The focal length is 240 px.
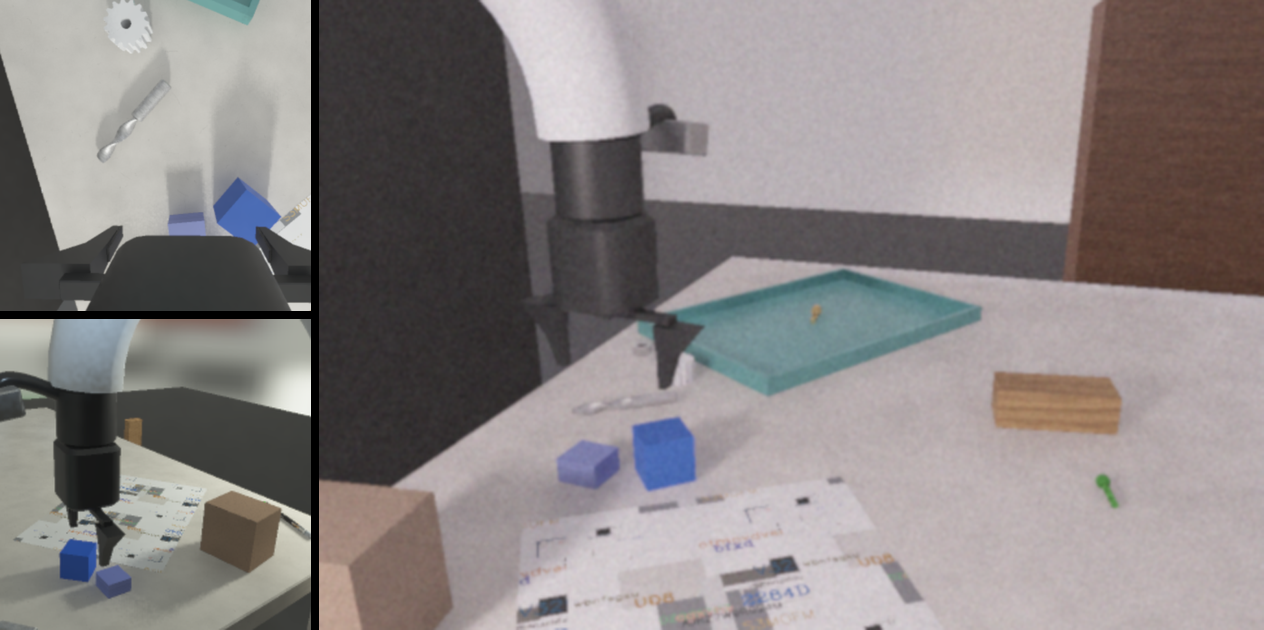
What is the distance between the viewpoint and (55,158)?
0.735 feet

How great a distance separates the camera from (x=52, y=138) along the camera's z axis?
0.725 ft

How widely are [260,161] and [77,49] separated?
17.6 cm

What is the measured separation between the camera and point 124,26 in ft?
0.612

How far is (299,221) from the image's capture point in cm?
20.3

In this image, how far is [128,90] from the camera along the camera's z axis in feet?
0.670

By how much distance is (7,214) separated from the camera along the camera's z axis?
0.649 meters

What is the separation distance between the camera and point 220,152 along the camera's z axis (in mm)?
202

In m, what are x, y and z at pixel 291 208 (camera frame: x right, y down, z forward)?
(0.120, 0.046, 0.202)

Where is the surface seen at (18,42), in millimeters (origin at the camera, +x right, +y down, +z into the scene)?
(-107, -90, 210)

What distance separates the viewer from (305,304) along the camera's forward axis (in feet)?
0.711

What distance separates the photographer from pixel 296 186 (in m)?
0.198

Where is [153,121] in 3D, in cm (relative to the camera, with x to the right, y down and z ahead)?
(-0.1, -2.8, 20.6)
